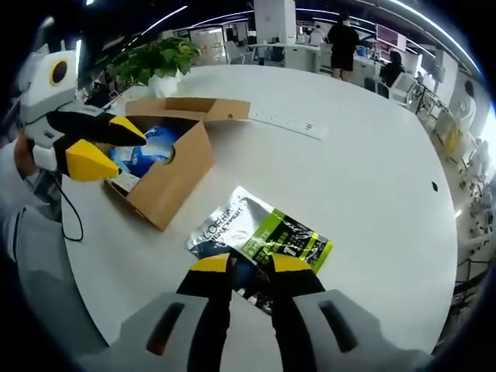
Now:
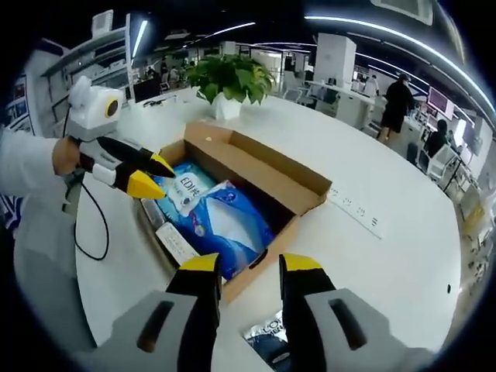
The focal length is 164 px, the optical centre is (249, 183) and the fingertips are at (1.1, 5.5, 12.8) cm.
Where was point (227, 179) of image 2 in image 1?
[157, 126]
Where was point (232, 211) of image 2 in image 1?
[156, 139]
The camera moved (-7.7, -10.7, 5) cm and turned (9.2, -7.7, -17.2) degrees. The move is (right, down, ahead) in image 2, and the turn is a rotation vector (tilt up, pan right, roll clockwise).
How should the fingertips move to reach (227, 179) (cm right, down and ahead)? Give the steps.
Match in image 1: (157, 126)
Lens distortion: too large to triangulate
Depth by eye ≈ 27.4 cm
Right of the camera = (x - centre x) · depth / focal length = (227 - 249) · 27.4 / 164 = -3.7 cm
Down from the camera = (y - centre y) · depth / focal length = (179 - 183) · 27.4 / 164 = -0.7 cm
Offset = (right, down, depth) - fingertips = (-3.7, -0.7, 27.4) - (1.1, 5.5, 12.8) = (-4.8, -6.2, 14.6) cm
Between the fingers? no
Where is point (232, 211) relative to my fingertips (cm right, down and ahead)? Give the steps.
Match in image 1: (156, 139)
Lens distortion: too large to triangulate
Depth by eye ≈ 21.1 cm
Right of the camera = (x - centre x) · depth / focal length = (232 - 249) · 21.1 / 164 = -2.2 cm
Down from the camera = (y - centre y) · depth / focal length = (211 - 183) · 21.1 / 164 = 3.6 cm
Offset = (right, down, depth) - fingertips = (-2.2, 3.6, 21.1) - (1.1, 5.5, 12.8) = (-3.3, -1.9, 8.3) cm
Between the fingers? no
